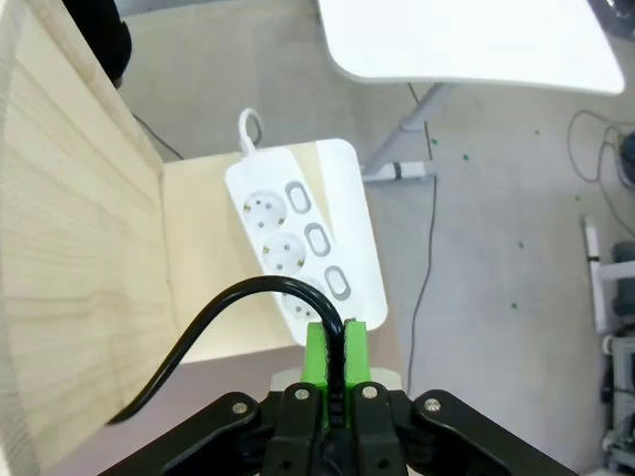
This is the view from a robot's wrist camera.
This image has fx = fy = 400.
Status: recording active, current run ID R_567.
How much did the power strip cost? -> The photo can't tell me that.
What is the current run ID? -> R_567
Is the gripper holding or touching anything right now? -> The green fingertips are right at the near end of the white power strip, but I can't tell whether they are gripping it.
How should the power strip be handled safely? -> Hold it by its plastic body rather than pulling on the cord, and keep anything metal out of the sockets.
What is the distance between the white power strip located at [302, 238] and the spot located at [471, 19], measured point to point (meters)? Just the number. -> 0.47
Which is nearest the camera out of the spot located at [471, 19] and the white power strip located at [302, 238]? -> white power strip
